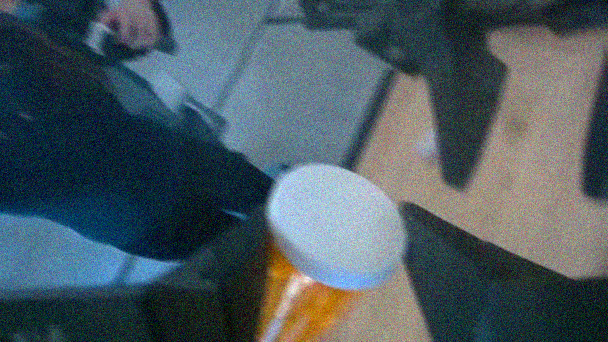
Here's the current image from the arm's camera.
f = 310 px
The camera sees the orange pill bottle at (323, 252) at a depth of 8.3 cm.
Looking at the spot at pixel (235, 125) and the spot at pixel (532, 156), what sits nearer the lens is the spot at pixel (532, 156).
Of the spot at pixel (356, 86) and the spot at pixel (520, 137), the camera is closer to the spot at pixel (520, 137).
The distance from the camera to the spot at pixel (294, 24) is 223.1 cm.
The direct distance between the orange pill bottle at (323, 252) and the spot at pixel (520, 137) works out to 49.4 cm.
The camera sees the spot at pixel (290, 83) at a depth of 199.9 cm.
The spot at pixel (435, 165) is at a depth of 49.9 cm.
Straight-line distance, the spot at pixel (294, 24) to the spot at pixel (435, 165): 204.2 cm.
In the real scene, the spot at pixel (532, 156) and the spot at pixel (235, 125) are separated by 185.4 cm, point to point.
